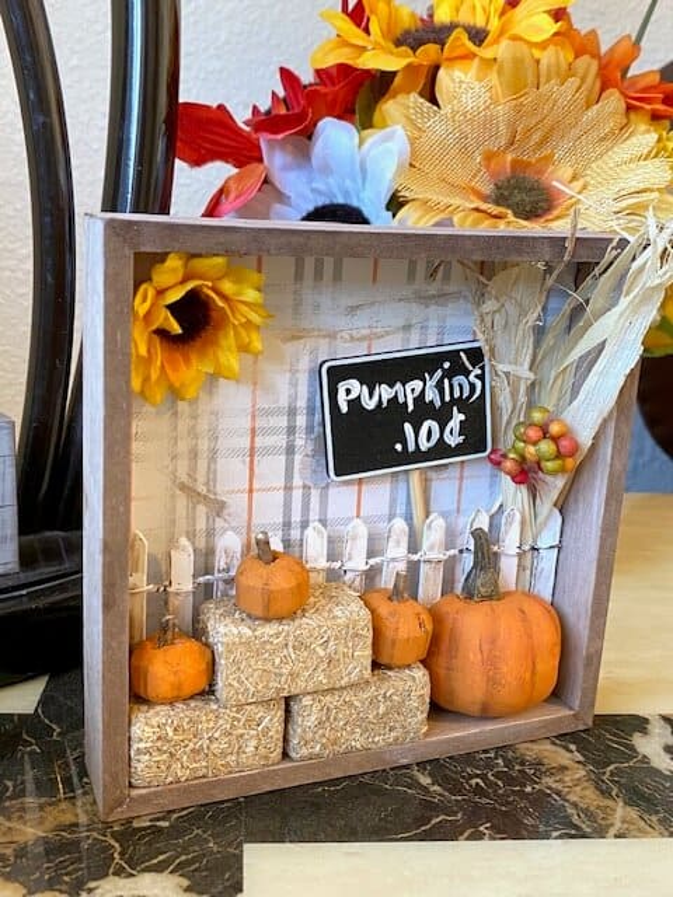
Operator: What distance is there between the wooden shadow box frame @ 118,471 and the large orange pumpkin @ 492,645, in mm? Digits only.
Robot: 170
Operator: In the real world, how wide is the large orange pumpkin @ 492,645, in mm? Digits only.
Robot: 52
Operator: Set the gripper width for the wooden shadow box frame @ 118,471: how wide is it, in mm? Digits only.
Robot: 221
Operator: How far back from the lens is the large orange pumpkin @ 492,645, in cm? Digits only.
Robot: 61.5
